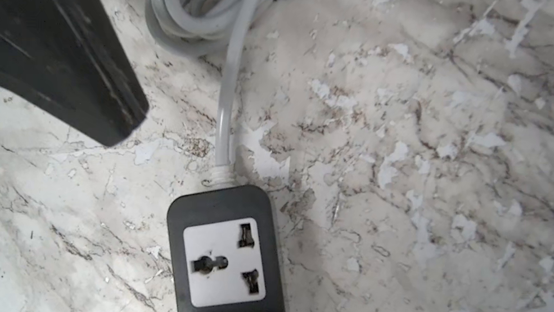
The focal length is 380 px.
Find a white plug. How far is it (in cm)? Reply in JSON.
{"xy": [226, 273], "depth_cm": 16.9}
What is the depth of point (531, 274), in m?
0.176
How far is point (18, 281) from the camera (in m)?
0.221
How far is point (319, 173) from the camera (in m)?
0.194
